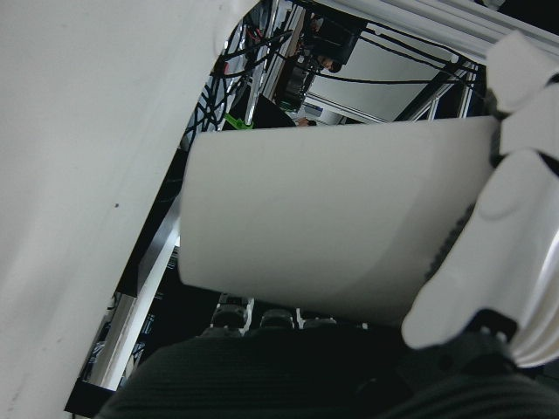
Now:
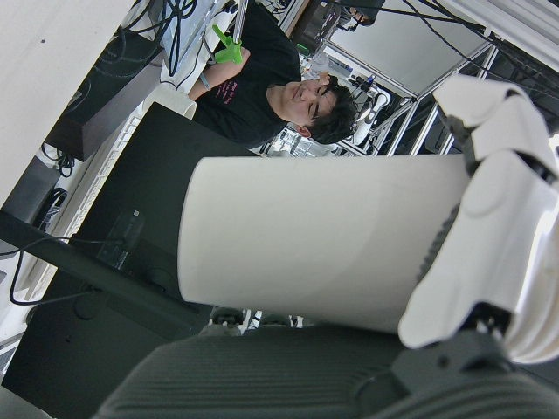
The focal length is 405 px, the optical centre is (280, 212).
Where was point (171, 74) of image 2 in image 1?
hidden
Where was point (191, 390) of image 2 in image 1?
on the gripper
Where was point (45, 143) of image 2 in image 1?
hidden
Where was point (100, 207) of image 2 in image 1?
[158, 340]
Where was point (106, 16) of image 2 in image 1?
[164, 152]
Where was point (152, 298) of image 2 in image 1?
out of view
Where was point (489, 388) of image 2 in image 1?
on the gripper
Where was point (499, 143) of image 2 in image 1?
moved
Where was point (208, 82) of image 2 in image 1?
hidden
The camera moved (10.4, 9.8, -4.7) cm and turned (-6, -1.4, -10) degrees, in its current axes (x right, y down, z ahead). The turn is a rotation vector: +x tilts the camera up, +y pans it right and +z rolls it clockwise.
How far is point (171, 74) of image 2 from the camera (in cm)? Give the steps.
In image 1: hidden, so can't triangulate
Estimated depth ≈ 71.0 cm
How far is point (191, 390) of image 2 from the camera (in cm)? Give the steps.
In image 1: it moves with the camera, so can't triangulate
Estimated depth ≈ 8.9 cm
